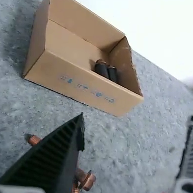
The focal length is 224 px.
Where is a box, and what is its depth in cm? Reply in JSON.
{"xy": [81, 71], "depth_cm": 25.1}
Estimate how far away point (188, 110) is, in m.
0.515
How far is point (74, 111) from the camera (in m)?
0.278
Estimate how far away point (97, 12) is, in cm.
44.6
